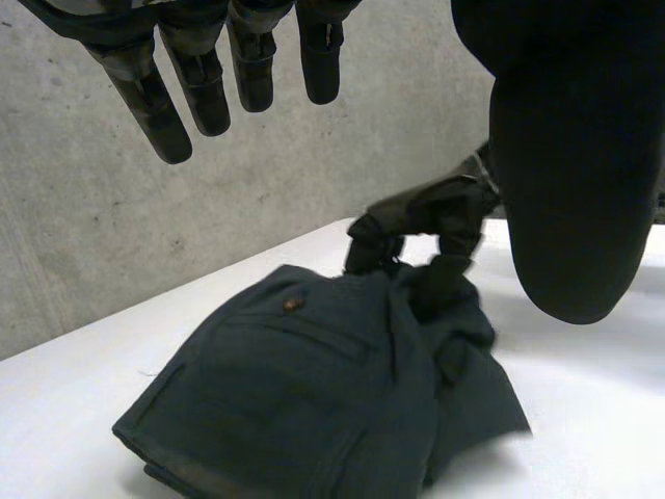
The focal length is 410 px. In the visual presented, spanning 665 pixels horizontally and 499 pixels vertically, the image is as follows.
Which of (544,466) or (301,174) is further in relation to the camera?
(301,174)

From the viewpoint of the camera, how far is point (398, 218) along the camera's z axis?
12.19 inches

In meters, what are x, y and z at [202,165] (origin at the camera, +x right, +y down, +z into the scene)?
(-0.241, -0.160, 0.748)

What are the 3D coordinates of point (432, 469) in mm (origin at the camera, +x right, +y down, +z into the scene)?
(59, 128, 240)

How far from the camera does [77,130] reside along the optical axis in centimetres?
60.0

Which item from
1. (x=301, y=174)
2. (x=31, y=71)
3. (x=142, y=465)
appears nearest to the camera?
(x=142, y=465)

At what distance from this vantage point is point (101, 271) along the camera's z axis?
0.641m

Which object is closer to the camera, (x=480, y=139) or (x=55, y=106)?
(x=55, y=106)

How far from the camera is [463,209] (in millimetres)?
291

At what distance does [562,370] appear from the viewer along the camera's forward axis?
328mm

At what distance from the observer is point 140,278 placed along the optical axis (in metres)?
0.686

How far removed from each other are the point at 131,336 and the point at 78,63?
406 mm

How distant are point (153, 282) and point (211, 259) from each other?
4.57 inches

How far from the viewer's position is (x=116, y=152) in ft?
2.106

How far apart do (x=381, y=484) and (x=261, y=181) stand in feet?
2.326

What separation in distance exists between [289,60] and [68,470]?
0.807 metres

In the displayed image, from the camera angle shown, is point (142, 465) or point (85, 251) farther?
point (85, 251)

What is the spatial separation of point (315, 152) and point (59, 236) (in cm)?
54.3

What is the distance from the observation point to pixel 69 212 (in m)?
0.602

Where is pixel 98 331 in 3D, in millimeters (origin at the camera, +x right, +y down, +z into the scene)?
(-346, 115, 596)

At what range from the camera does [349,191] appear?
40.96 inches

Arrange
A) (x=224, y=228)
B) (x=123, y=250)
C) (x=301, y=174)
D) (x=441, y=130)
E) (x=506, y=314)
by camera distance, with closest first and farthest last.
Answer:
(x=506, y=314) → (x=123, y=250) → (x=224, y=228) → (x=301, y=174) → (x=441, y=130)

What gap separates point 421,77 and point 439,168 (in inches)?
11.39
